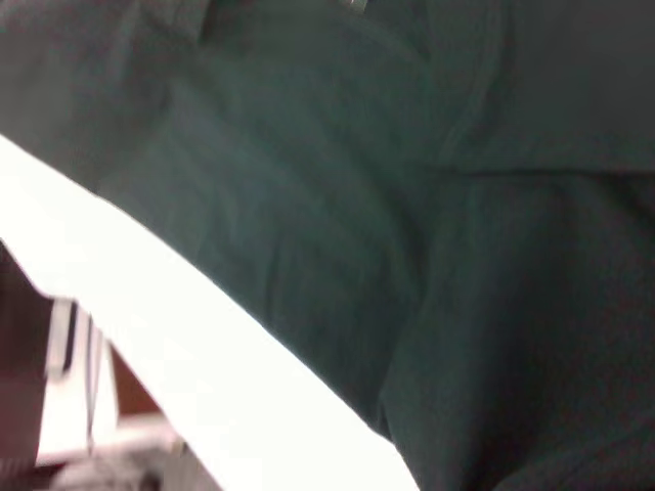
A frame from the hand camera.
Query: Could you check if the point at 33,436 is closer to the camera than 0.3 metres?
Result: No
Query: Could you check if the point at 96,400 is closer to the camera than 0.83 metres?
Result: Yes
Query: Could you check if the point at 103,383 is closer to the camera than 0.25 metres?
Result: No
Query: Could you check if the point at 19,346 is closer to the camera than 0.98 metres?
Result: Yes
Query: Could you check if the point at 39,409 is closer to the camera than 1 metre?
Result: Yes
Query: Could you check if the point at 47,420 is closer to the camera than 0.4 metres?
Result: No
